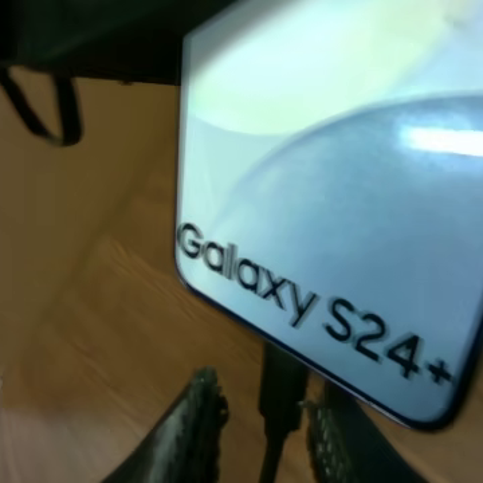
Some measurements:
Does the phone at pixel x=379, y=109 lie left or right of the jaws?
right

